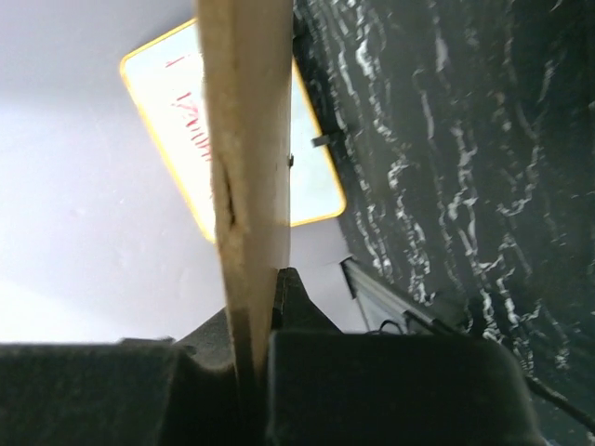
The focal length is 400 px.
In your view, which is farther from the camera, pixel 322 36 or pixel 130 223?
pixel 130 223

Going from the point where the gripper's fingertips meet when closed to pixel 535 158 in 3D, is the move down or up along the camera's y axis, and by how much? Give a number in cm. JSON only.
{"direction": "up", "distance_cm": 6.8}

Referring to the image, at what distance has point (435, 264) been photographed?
1.683 feet

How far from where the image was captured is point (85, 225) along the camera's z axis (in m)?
0.68

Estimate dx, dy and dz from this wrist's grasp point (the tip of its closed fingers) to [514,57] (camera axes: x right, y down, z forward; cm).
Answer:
(16.1, -13.5, 13.2)

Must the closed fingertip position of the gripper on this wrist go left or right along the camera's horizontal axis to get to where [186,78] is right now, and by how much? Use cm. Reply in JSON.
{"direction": "left", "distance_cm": 16.1}

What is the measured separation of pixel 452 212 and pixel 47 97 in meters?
0.61

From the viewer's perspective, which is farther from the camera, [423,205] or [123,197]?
[123,197]

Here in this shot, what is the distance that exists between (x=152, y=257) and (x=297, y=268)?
0.28m

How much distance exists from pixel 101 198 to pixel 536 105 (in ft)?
2.09

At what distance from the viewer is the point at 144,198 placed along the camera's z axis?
700 millimetres

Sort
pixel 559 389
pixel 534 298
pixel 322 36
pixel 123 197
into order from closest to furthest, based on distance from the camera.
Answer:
pixel 534 298
pixel 559 389
pixel 322 36
pixel 123 197

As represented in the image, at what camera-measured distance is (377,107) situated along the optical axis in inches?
18.46

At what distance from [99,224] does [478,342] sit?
29.26 inches

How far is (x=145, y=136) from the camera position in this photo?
2.215 feet

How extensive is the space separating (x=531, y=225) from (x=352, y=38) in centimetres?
27.4

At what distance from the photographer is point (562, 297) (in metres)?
0.34

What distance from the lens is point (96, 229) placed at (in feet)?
2.25

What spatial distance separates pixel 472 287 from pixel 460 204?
0.11m

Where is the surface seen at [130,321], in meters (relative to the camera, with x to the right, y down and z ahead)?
(-0.312, 0.184, 0.748)

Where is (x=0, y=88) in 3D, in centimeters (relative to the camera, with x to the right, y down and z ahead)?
(-44.1, -19.9, 59.1)

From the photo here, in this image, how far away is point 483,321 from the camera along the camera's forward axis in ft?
1.53

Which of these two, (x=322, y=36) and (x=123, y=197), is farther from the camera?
(x=123, y=197)

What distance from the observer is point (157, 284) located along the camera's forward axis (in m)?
0.75

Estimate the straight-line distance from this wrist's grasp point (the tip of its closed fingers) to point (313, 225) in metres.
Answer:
0.66

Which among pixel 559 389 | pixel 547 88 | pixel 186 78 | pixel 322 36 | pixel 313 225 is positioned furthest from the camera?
pixel 313 225

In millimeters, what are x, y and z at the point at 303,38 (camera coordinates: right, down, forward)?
(8, -257, 563)
